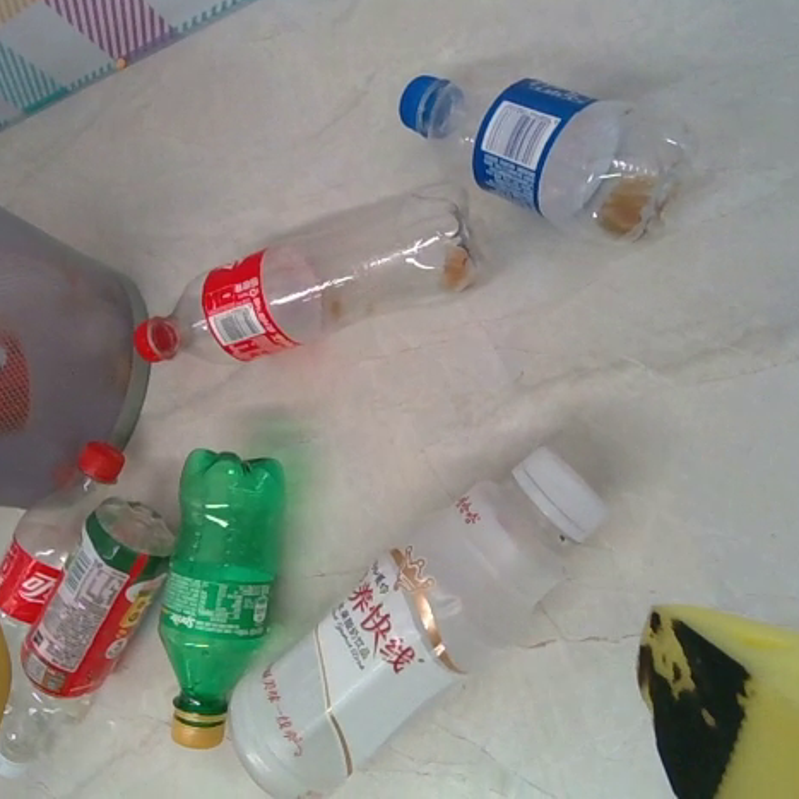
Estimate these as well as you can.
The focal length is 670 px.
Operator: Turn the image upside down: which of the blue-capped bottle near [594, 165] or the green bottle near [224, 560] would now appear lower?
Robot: the blue-capped bottle
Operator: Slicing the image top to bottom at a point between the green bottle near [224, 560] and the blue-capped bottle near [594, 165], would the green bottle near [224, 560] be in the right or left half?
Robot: left
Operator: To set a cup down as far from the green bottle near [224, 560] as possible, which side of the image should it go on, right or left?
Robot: right
